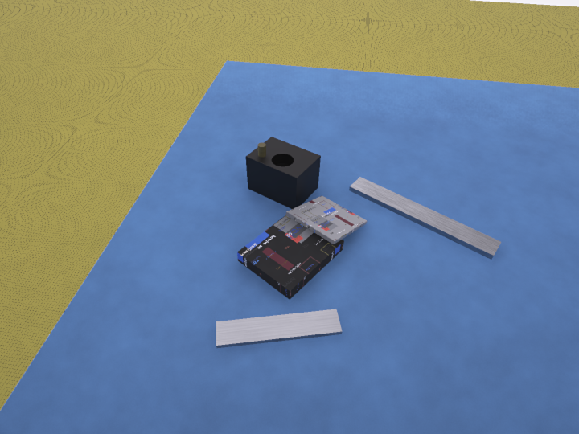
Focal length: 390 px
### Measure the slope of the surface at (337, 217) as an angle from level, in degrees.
15

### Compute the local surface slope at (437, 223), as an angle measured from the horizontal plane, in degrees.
1

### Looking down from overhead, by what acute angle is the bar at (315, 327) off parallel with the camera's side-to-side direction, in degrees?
8

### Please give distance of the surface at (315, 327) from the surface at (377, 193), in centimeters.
22.9

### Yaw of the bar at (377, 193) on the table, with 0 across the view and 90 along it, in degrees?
39

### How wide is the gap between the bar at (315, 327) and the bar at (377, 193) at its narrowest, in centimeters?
17.9

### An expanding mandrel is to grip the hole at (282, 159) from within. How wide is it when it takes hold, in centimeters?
3.0

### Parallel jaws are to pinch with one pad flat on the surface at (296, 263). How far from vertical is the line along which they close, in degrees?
0

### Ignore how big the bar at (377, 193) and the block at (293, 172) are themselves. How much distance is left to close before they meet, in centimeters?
4.4

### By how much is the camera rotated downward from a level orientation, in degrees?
44

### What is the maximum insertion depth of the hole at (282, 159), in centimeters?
1.6

